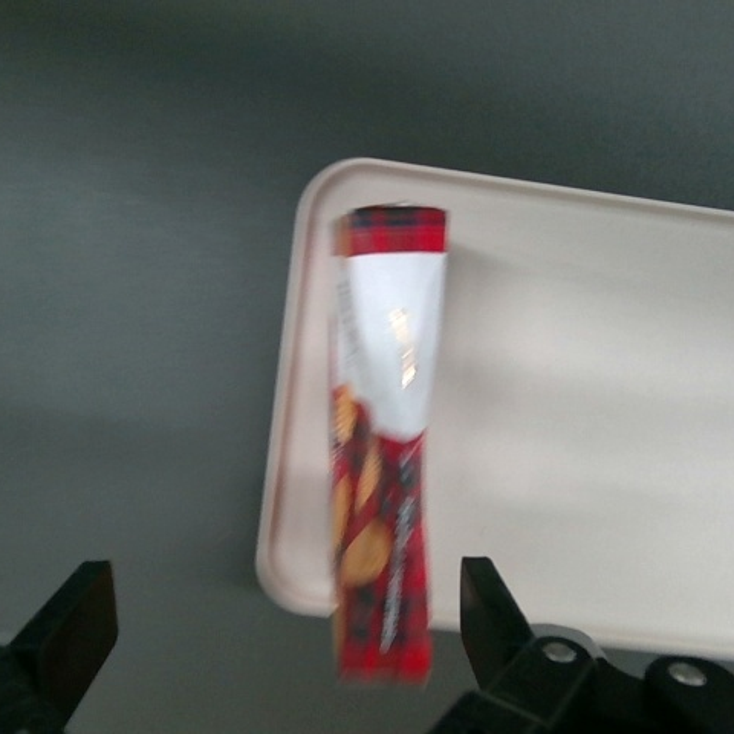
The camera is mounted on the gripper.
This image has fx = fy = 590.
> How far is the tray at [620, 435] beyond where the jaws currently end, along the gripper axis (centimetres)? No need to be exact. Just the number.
19
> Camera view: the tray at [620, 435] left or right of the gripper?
right
